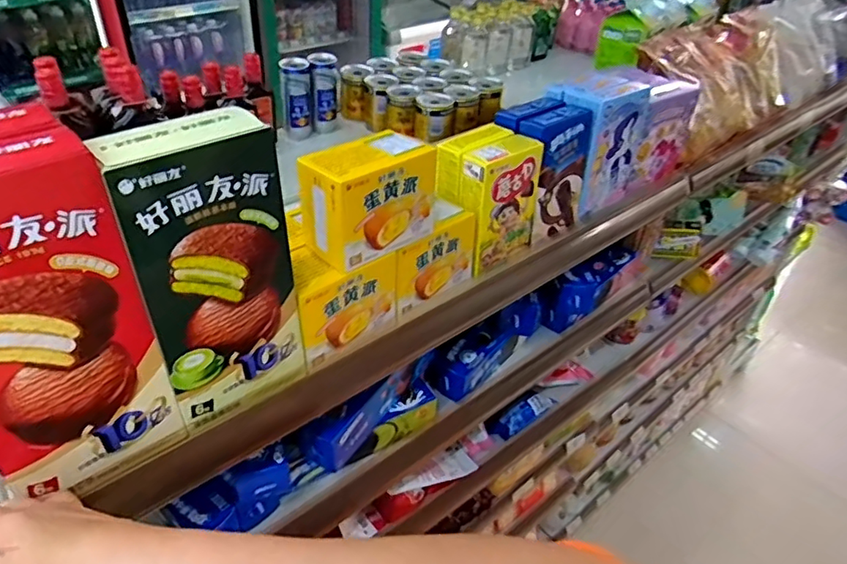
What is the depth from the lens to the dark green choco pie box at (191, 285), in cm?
42.4
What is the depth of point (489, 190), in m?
0.587
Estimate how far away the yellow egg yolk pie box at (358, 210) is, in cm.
50.4
